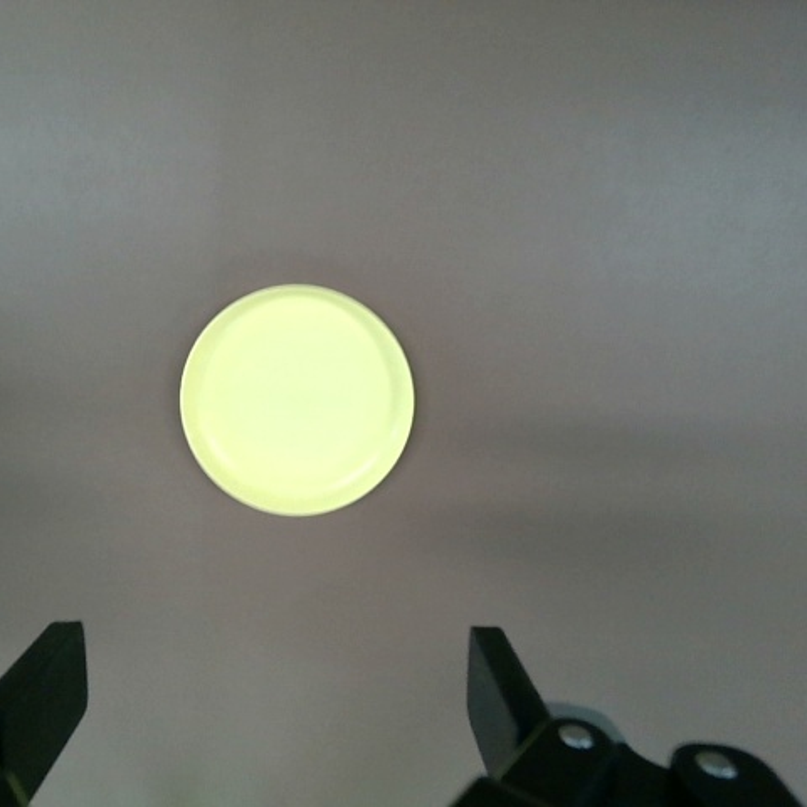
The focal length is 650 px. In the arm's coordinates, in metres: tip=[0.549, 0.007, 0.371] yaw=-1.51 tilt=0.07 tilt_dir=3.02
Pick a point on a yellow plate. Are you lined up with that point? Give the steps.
Yellow plate: at (298, 379)
Where the gripper would land: (314, 396)
Offset right in the picture ~ -0.012 m
Offset up in the picture ~ 0.015 m
Picture right, in the arm's axes = (cos(yaw), sin(yaw)) = (cos(-1.51), sin(-1.51)) = (0.061, -0.998)
Picture up, in the arm's axes = (-sin(yaw), cos(yaw)) = (0.998, 0.061)
Move = offset right * picture right + offset up * picture up = -0.012 * (0.061, -0.998) + 0.015 * (0.998, 0.061) = (0.014, 0.013) m
Target = tip + move = (0.549, 0.007) + (0.014, 0.013) = (0.563, 0.020) m
Distance to move = sqrt(0.014**2 + 0.013**2) = 0.019 m
Lined up (within 0.02 m)? 0.019 < 0.02, so yes
